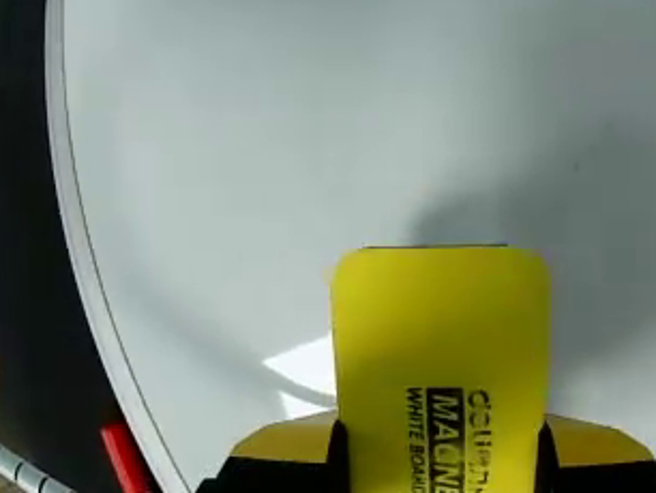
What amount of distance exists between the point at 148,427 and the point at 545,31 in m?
0.243

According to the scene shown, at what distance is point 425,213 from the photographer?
0.157 metres

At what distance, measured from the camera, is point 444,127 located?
155mm

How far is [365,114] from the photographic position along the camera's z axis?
0.164 m

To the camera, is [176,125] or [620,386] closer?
[620,386]

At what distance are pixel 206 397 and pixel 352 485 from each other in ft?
0.344

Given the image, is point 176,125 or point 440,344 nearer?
point 440,344

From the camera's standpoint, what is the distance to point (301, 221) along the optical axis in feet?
0.557

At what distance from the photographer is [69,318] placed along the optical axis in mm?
208

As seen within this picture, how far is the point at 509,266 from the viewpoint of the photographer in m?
0.088

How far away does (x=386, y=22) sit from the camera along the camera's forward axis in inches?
6.40

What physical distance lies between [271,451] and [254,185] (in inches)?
4.38

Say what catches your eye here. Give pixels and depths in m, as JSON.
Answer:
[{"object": "yellow eraser", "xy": [442, 346], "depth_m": 0.090}]

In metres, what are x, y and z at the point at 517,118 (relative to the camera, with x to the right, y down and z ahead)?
(0.067, -0.046, 0.148)

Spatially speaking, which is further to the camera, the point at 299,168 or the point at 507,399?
the point at 299,168

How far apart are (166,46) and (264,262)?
115mm

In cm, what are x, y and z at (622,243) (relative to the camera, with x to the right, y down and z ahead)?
(10.4, 0.0, 13.6)

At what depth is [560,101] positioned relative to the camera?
14.3 centimetres
